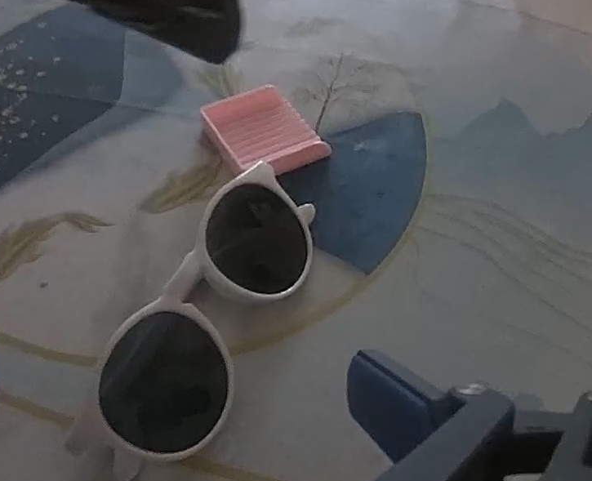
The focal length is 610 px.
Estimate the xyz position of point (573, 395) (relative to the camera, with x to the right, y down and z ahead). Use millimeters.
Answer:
(100, 54, 196)

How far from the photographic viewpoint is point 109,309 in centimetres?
20.5

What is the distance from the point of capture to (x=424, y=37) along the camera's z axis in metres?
0.32

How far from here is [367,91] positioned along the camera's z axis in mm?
284

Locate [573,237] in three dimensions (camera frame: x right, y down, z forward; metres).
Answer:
(0.118, 0.000, 0.238)

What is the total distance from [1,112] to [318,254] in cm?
16.8

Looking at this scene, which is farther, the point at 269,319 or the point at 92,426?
the point at 269,319

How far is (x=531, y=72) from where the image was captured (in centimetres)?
30.3

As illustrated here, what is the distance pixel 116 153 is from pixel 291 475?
6.01 inches

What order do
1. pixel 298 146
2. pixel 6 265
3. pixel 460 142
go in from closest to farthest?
pixel 6 265
pixel 298 146
pixel 460 142

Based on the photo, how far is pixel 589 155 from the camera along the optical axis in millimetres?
268

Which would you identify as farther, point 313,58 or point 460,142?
point 313,58

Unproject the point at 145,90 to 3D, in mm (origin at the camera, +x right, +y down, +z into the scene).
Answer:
(-70, -72, 277)

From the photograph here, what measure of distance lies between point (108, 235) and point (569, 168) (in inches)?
8.08

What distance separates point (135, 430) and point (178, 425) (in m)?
0.01

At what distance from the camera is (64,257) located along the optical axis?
0.22 meters

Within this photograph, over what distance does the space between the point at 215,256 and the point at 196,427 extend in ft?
0.18

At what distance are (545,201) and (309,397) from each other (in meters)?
0.14

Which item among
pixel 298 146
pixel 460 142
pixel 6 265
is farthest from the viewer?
pixel 460 142

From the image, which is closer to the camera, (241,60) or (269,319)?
(269,319)

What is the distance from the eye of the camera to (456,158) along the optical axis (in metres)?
0.26

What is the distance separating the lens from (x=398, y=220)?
9.36 inches

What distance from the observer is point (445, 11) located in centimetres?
33.3
